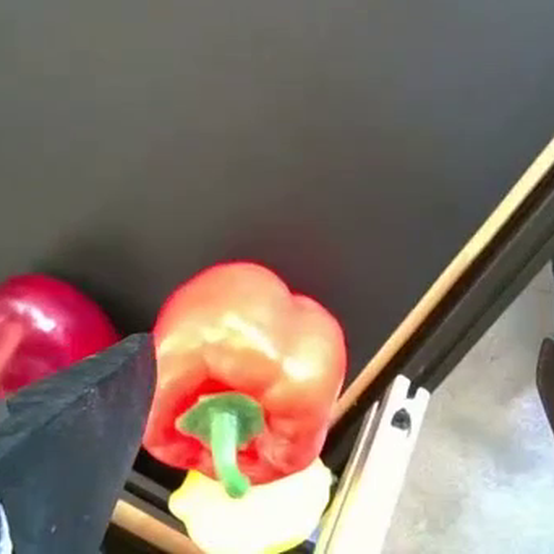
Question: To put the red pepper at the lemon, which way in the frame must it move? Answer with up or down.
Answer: Down

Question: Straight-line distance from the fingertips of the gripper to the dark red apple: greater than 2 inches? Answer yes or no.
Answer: Yes

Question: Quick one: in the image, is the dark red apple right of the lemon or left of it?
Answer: Left

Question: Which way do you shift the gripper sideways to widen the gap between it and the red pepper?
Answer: Right

